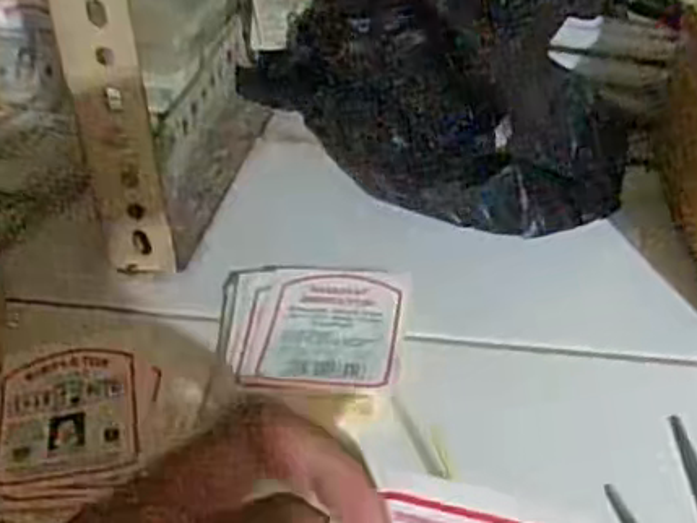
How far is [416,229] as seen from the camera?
0.611m

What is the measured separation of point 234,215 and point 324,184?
62 millimetres

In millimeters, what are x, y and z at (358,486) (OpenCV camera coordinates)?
(2, 53, 224)

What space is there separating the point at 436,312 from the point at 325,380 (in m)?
0.242

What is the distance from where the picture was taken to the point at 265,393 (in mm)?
375

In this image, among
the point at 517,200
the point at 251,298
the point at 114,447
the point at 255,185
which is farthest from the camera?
the point at 255,185

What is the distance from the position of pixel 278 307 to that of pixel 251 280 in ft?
0.081

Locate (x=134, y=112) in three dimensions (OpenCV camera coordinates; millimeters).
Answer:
(-93, -65, 410)

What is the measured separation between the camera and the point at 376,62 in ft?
1.680

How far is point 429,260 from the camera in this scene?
0.614 meters

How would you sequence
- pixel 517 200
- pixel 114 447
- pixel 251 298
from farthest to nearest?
pixel 517 200, pixel 251 298, pixel 114 447

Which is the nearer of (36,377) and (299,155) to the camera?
(36,377)

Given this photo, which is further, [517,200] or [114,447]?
[517,200]

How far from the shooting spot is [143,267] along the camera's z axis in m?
0.454

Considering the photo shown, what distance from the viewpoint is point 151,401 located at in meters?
0.386

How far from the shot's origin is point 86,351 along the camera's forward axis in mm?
411

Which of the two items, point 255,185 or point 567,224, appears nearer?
point 567,224

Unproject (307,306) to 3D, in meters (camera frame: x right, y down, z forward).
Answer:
(-0.018, 0.020, 0.418)

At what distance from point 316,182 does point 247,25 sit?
120 mm

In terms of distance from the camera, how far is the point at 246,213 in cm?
57.4

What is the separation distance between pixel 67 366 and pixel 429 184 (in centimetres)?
20.0

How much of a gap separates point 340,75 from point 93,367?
8.50 inches

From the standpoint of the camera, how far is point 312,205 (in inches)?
23.30
